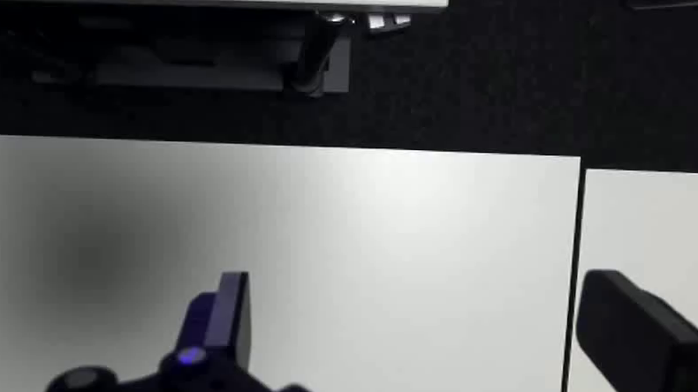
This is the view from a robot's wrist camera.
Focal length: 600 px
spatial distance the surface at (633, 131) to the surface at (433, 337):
0.98m.
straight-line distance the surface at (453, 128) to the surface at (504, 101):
0.12m.
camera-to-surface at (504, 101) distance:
1.31m.
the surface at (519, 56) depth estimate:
1.31m.
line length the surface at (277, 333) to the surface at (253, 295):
0.04m.
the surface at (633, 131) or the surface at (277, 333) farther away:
The surface at (633, 131).
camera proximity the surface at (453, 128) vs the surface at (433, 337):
The surface at (433, 337).
